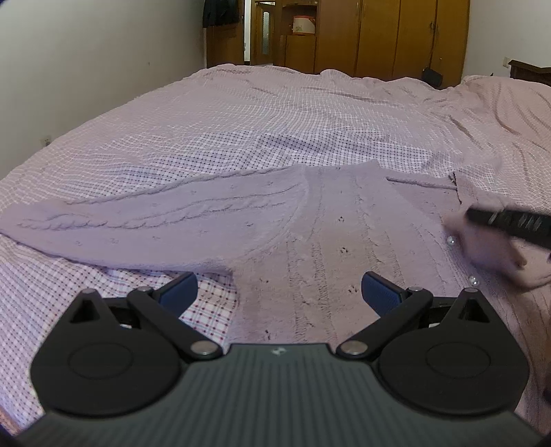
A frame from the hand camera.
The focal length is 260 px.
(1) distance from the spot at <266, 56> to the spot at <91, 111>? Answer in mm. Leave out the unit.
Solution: 2127
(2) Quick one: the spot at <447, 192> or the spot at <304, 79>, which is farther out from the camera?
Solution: spot at <304, 79>
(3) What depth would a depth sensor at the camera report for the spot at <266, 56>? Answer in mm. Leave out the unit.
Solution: 2672
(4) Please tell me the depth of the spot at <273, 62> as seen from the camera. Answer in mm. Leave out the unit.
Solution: 2621
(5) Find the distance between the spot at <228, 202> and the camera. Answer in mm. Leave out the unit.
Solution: 294
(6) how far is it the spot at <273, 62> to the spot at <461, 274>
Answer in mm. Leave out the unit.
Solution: 3053
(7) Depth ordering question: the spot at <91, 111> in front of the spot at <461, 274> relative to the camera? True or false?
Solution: false
